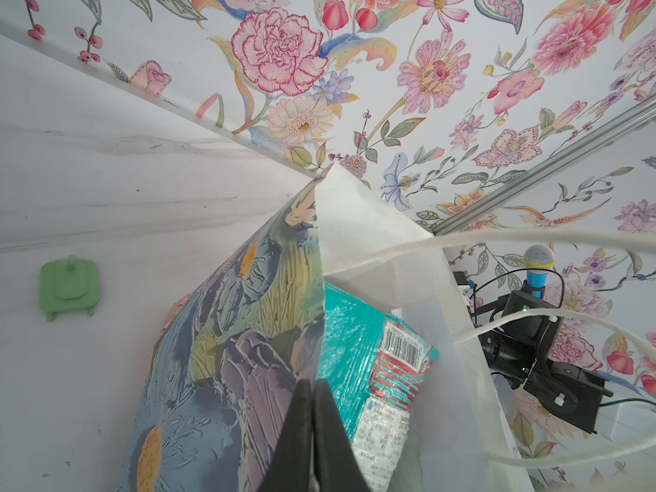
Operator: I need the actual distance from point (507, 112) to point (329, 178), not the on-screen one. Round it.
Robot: 28 inches.
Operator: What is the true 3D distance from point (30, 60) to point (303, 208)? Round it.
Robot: 19 inches.
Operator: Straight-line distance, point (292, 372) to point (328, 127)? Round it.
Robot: 23 inches.
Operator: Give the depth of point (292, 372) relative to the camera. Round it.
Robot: 4 inches.
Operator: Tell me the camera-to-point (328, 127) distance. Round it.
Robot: 24 inches.
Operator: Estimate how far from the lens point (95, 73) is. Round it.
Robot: 16 inches.
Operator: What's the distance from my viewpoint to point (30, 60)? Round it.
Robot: 13 inches.
